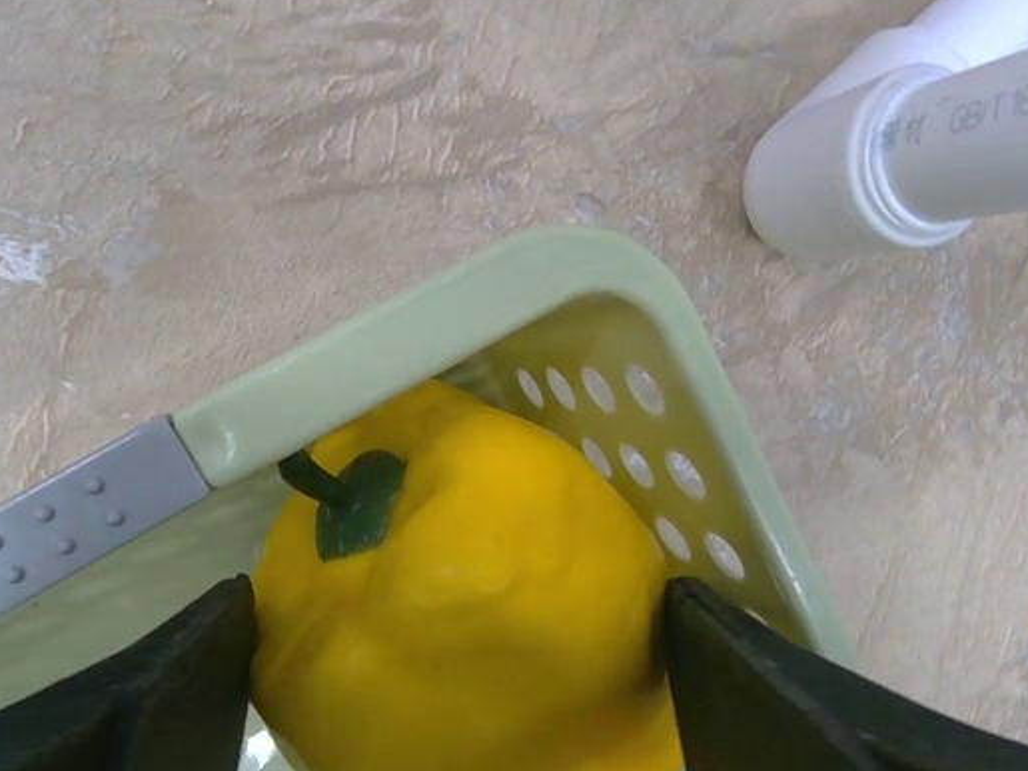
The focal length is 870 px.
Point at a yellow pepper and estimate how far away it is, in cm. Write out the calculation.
Position in the image: (460, 690)
Endpoints: (261, 644), (656, 609)
Size in pixels = √((656 - 261)² + (644 - 609)²) = 397 px
Real size ≈ 6.2 cm
Depth = focal length · real size / size in pixels = 870 · 6.2 / 397 = 13.6 cm
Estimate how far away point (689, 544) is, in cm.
14.2
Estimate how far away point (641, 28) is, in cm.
19.5
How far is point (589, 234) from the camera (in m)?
0.110
